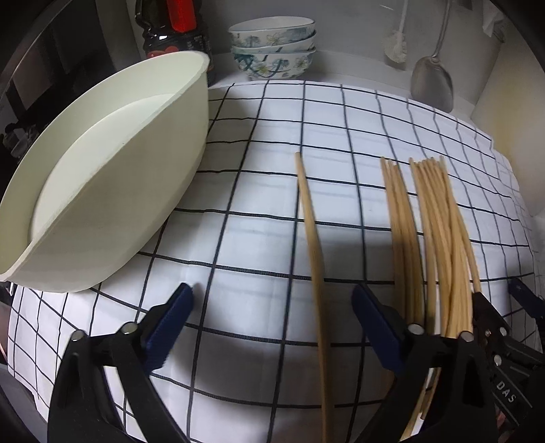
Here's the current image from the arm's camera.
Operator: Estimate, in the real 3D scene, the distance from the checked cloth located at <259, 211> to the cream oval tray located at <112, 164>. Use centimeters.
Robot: Roughly 9.8 centimeters.
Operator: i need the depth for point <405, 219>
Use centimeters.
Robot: 13.4 centimeters.
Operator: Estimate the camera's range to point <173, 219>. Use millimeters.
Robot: About 141 millimeters.
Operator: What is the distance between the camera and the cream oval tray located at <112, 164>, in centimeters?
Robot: The depth is 6.4 centimeters.
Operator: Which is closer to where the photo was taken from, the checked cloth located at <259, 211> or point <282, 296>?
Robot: point <282, 296>
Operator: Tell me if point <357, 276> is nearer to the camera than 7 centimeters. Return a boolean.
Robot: false
